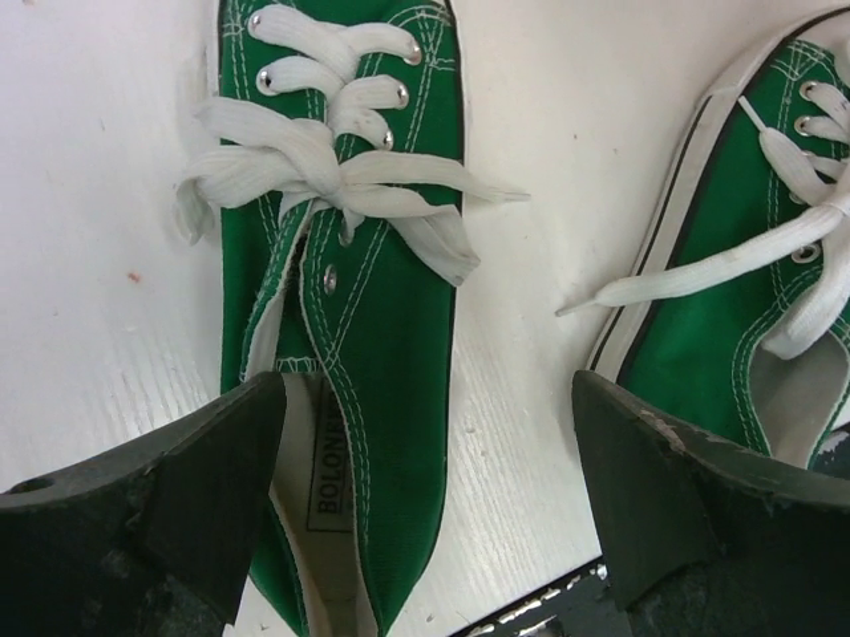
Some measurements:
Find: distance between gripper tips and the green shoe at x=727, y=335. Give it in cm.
12.0 centimetres.
